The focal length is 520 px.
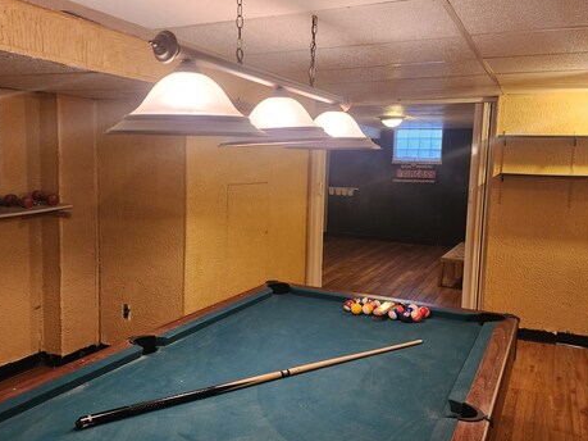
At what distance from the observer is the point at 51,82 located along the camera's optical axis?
3088 millimetres

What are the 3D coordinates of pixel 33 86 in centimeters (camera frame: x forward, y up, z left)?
(335, 87, 169)

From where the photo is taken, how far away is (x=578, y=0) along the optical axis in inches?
78.3

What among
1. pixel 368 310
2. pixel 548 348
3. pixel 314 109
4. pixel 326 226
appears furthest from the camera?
pixel 326 226

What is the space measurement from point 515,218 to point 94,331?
148 inches

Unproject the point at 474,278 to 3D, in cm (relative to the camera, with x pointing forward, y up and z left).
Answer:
(482, -53, -165)

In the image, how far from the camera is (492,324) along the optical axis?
2.65 metres

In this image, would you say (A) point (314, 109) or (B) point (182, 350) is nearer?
(B) point (182, 350)

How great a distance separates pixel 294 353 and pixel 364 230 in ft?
27.7

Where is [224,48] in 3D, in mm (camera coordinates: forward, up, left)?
(2944, 970, 391)

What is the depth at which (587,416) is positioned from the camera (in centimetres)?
336

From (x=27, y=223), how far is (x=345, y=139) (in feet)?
8.71

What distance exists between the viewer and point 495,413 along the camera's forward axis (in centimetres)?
178

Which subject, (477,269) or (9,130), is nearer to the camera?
(9,130)

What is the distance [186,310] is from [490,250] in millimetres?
2759

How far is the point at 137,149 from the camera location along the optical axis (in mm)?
3970

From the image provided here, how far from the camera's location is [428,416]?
1.74m

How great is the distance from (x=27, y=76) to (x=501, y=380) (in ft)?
9.06

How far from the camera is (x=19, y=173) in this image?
12.3 ft

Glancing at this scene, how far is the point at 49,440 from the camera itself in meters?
1.50

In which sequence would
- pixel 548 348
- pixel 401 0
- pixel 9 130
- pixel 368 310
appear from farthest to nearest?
pixel 548 348
pixel 9 130
pixel 368 310
pixel 401 0

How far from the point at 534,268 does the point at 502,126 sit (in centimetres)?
128

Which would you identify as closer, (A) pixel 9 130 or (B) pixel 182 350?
(B) pixel 182 350
